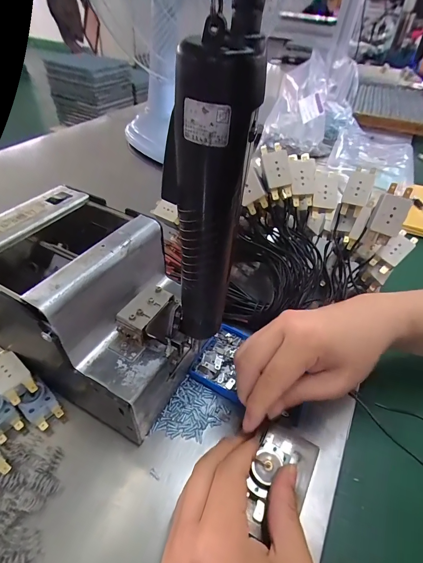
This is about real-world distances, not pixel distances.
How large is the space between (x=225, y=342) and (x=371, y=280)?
0.643 ft

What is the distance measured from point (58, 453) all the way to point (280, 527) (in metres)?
0.184

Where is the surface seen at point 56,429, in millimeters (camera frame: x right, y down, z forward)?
(-143, 136, 281)

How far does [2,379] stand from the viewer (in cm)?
26.5

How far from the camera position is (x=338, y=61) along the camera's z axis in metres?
0.789

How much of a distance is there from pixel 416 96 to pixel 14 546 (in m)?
1.678

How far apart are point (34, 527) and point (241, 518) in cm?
16.0

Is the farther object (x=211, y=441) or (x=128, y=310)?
(x=211, y=441)

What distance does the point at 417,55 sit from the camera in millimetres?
1413

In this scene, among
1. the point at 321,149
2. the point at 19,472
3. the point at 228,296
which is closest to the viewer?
the point at 19,472

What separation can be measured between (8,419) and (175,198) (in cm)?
24.6

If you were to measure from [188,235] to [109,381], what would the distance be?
0.124 meters

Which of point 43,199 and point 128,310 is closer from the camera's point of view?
point 128,310

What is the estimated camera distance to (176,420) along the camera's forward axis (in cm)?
28.2

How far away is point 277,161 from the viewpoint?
319mm

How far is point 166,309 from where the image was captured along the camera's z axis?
0.258 m

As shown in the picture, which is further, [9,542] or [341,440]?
[341,440]

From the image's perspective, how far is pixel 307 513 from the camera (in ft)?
0.786

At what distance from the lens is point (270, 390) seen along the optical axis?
0.221m

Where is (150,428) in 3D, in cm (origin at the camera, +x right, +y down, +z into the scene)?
(-5.5, 13.3, 27.6)

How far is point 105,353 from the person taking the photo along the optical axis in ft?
0.789

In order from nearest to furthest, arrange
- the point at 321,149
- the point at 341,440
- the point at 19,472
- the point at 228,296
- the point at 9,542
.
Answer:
the point at 9,542, the point at 19,472, the point at 341,440, the point at 228,296, the point at 321,149

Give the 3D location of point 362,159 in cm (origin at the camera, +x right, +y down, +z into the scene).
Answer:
(35.0, -28.4, 71.0)
